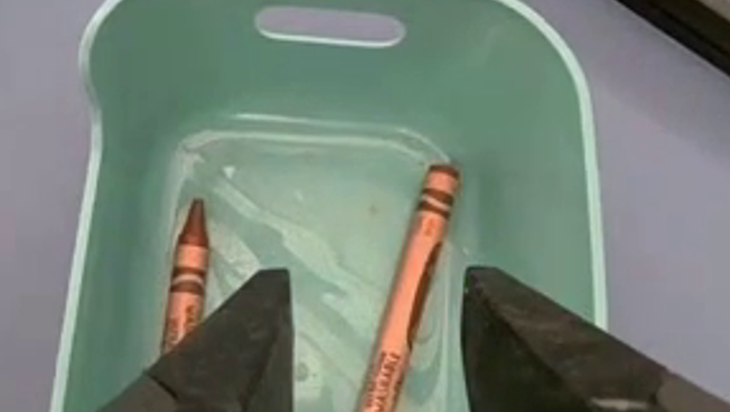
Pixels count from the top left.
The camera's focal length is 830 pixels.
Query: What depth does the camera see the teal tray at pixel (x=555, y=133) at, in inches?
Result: The depth is 7.0 in.
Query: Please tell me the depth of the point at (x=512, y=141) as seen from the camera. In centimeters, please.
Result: 19.7 cm.
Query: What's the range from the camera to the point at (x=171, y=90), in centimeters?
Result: The depth is 19.7 cm.
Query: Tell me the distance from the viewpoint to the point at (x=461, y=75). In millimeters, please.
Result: About 198 mm from the camera.
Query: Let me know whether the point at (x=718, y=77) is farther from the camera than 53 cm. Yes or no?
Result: No.
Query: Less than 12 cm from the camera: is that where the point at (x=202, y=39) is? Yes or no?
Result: No.
